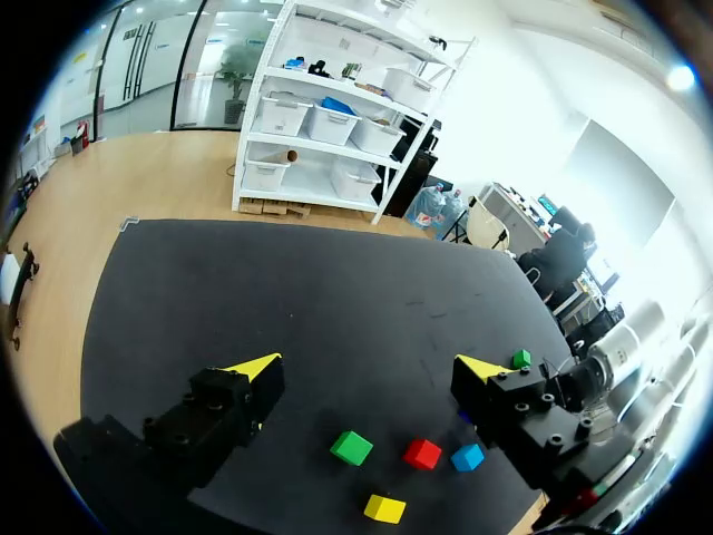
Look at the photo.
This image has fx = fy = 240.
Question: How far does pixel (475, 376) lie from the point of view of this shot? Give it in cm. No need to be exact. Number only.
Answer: 8

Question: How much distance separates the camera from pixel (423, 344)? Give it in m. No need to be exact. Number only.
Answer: 0.36

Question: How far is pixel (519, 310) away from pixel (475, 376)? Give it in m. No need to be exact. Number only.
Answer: 0.64

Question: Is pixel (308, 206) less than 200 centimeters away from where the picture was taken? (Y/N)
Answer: Y

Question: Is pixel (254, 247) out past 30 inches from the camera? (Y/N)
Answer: N

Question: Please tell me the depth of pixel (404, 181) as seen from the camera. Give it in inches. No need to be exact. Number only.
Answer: 72

